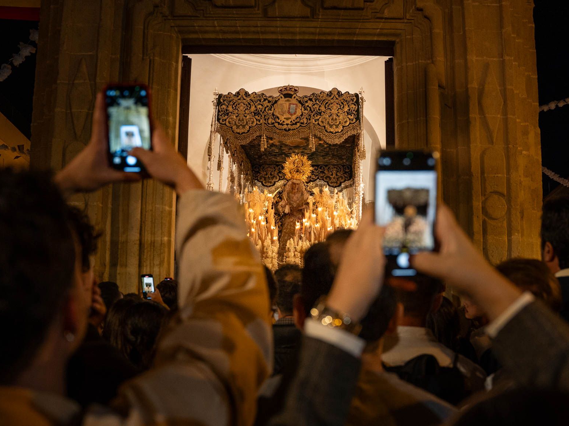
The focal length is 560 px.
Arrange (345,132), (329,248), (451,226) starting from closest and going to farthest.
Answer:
(451,226)
(329,248)
(345,132)

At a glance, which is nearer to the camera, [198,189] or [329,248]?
[198,189]

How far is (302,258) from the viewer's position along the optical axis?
12.3 meters

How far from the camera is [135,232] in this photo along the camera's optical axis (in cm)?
822

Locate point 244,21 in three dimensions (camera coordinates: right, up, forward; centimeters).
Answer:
(-62, 298, 874)

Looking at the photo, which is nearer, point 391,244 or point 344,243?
point 391,244

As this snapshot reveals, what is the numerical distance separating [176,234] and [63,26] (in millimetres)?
8457

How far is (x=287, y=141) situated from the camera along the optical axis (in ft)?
45.5

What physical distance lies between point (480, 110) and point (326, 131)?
14.3 feet

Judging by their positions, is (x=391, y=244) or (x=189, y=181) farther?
(x=189, y=181)

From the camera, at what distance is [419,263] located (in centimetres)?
99

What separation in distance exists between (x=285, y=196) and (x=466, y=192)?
5900 millimetres

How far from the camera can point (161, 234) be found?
8.30 m

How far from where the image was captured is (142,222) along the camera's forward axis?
833cm

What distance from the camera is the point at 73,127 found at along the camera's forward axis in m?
8.24

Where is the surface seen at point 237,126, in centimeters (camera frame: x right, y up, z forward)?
(-99, 185, 1196)

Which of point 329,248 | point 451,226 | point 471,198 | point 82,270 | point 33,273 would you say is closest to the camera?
point 33,273

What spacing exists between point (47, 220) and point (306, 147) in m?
13.8

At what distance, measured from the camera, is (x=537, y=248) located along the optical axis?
8266 mm

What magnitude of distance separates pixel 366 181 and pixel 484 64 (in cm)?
886

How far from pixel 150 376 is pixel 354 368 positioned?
328mm

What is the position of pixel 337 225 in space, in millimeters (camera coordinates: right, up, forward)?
(1175, -282, 12438)

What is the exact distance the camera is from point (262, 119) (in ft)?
40.0
